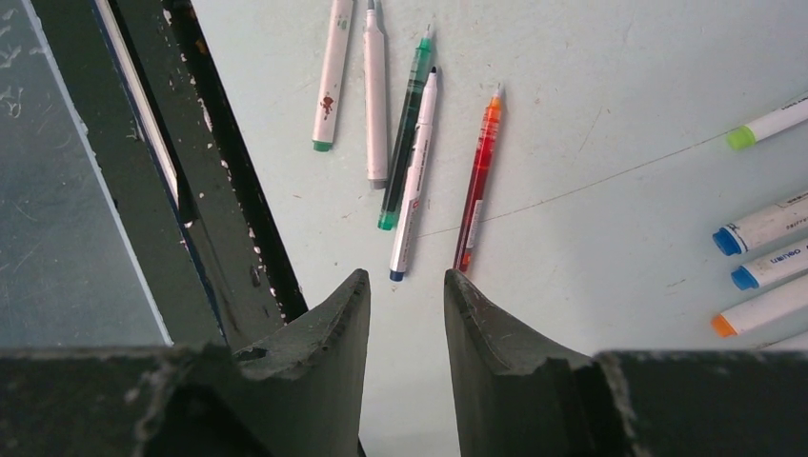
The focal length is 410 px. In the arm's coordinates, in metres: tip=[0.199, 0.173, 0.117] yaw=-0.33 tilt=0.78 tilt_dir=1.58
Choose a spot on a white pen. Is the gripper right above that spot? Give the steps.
White pen: pixel (399, 259)
Spot straight below the gripper: (461, 232)
Gap right in the picture ~ -0.040 m
Gap up in the picture ~ -0.019 m
Picture right, in the arm's axes = (cos(yaw), sin(yaw)) = (cos(-0.33), sin(-0.33)) = (0.946, -0.324)
Picture up, in the arm's axes = (-sin(yaw), cos(yaw)) = (0.324, 0.946)
Move = gap right * picture right + gap up * picture up = -0.040 * (0.946, -0.324) + (-0.019) * (0.324, 0.946) = (-0.044, -0.005) m
Goal = tip + move = (0.199, 0.173) + (-0.044, -0.005) = (0.155, 0.168) m
Length of the move = sqrt((-0.044)**2 + (-0.005)**2) = 0.044 m
Lined up (within 0.02 m)? 0.044 >= 0.02, so no
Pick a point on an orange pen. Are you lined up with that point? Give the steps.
Orange pen: pixel (489, 129)
Spot straight below the gripper: (461, 232)
Gap right in the picture ~ 0.016 m
Gap up in the picture ~ 0.059 m
Picture right, in the arm's axes = (cos(yaw), sin(yaw)) = (cos(-0.33), sin(-0.33)) = (0.946, -0.324)
Picture up, in the arm's axes = (-sin(yaw), cos(yaw)) = (0.324, 0.946)
Move = gap right * picture right + gap up * picture up = 0.016 * (0.946, -0.324) + 0.059 * (0.324, 0.946) = (0.034, 0.051) m
Goal = tip + move = (0.199, 0.173) + (0.034, 0.051) = (0.233, 0.224) m
Length of the move = sqrt(0.034**2 + 0.051**2) = 0.061 m
Lined up (within 0.02 m)? 0.061 >= 0.02, so no
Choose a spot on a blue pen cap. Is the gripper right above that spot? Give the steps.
Blue pen cap: pixel (744, 280)
Spot straight below the gripper: (461, 232)
Gap right in the picture ~ 0.144 m
Gap up in the picture ~ -0.019 m
Picture right, in the arm's axes = (cos(yaw), sin(yaw)) = (cos(-0.33), sin(-0.33)) = (0.946, -0.324)
Picture up, in the arm's axes = (-sin(yaw), cos(yaw)) = (0.324, 0.946)
Move = gap right * picture right + gap up * picture up = 0.144 * (0.946, -0.324) + (-0.019) * (0.324, 0.946) = (0.130, -0.065) m
Goal = tip + move = (0.199, 0.173) + (0.130, -0.065) = (0.329, 0.108) m
Length of the move = sqrt(0.130**2 + (-0.065)**2) = 0.145 m
Lined up (within 0.02 m)? 0.145 >= 0.02, so no
